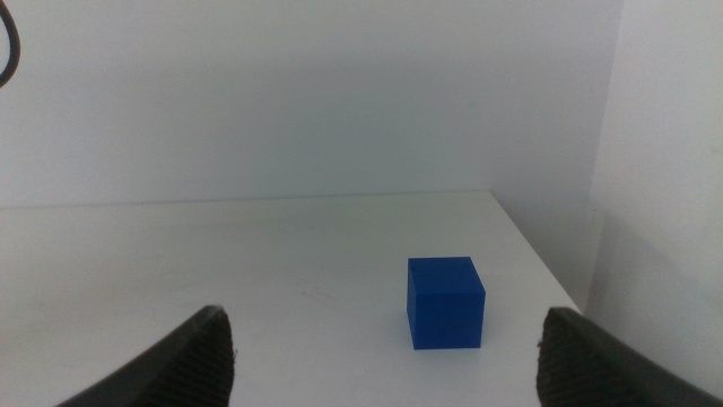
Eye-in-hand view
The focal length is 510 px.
<question>Quick one: depth of the blue cube near (445,289)?
A. 64.9 centimeters
B. 36.5 centimeters</question>
<answer>B</answer>
<question>How far apart sideways are the gripper tips and the blue cube near (445,289), and in what direction?
A. left: 5.5 centimeters
B. right: 5.5 centimeters</question>
<answer>B</answer>
